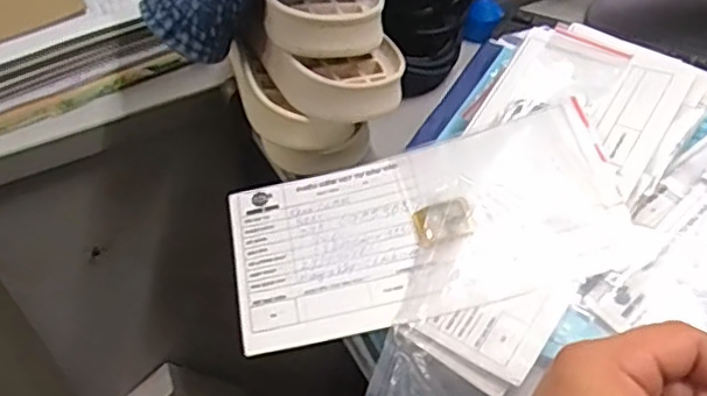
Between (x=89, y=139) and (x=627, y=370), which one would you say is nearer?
(x=627, y=370)

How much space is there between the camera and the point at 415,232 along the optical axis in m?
0.38

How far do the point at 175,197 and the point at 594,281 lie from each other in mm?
352

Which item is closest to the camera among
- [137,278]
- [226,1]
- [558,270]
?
[558,270]

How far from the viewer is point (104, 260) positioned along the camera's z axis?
0.58m

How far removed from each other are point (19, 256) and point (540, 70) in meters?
0.43

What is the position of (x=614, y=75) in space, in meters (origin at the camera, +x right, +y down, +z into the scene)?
(0.153, -0.072, 0.397)

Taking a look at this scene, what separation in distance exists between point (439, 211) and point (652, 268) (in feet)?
0.38

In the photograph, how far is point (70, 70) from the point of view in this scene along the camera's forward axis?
508 mm

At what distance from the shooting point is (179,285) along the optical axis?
0.64 m

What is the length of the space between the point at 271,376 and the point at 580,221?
47.7cm

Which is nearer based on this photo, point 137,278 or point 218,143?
point 218,143

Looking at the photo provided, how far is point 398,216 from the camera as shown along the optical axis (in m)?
0.38

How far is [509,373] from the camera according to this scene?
1.081 feet

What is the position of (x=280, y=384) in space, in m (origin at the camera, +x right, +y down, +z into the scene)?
(-0.081, 0.207, 0.751)

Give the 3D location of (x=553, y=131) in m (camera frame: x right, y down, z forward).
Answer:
(0.112, -0.038, 0.380)

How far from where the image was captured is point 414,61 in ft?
1.54

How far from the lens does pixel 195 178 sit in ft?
1.82

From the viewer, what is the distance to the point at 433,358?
334 mm

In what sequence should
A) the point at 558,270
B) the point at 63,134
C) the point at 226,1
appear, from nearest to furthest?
the point at 558,270 → the point at 226,1 → the point at 63,134

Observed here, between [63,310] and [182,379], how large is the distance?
0.15 m

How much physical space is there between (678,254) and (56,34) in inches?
17.32
